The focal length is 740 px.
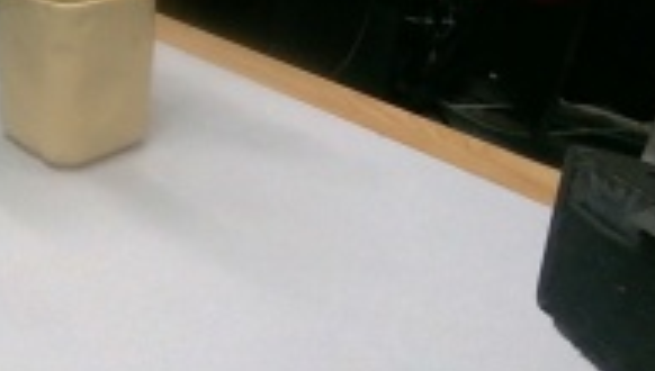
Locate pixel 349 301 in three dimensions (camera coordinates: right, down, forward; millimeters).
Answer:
(9, 57, 377)

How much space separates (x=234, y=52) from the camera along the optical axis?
695 millimetres

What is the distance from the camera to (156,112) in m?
0.52

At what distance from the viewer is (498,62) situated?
2.33 meters

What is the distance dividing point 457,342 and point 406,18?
5.105 ft

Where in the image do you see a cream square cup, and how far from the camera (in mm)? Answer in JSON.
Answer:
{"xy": [75, 62], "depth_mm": 396}

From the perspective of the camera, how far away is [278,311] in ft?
1.18

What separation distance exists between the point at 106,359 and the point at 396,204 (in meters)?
0.22

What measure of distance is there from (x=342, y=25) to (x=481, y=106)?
1.936 feet

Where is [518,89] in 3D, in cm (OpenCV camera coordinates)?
(53.8, -28.3, 228.0)

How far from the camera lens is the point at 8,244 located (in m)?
0.36

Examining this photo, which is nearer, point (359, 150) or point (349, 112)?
point (359, 150)

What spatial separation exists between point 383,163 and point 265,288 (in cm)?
16.5

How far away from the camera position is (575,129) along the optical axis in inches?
82.41

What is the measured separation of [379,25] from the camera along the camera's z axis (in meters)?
1.75

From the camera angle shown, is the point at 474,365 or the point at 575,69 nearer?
the point at 474,365

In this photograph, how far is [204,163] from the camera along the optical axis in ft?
1.54
